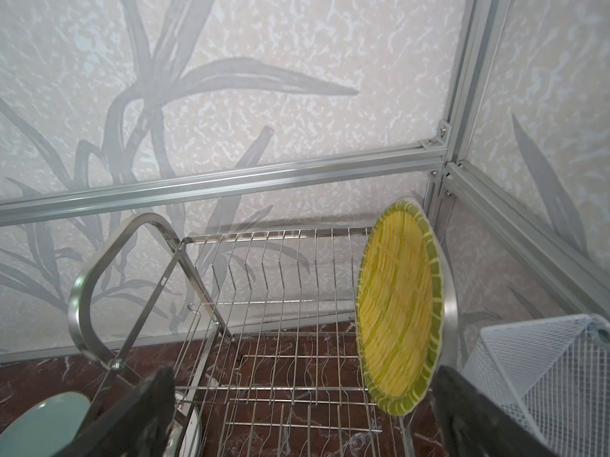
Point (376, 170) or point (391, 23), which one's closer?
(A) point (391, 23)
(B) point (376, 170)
A
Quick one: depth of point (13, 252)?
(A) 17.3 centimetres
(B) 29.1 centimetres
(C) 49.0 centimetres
C
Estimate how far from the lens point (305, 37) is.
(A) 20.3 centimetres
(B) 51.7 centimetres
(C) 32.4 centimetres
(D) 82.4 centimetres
C
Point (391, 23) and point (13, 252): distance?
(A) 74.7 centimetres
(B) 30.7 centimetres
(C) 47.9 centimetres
A
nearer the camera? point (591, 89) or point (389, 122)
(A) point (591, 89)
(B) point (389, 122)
A
